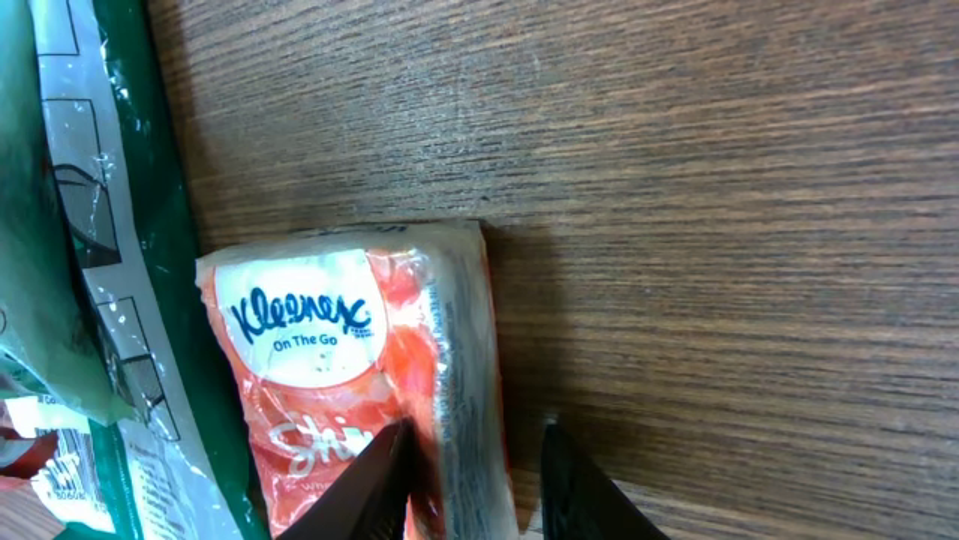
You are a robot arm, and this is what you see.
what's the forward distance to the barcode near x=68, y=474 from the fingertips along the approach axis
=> About 60 mm.
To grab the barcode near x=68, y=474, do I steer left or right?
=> Left.
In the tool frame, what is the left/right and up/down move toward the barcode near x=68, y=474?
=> Left 154 mm, down 75 mm.
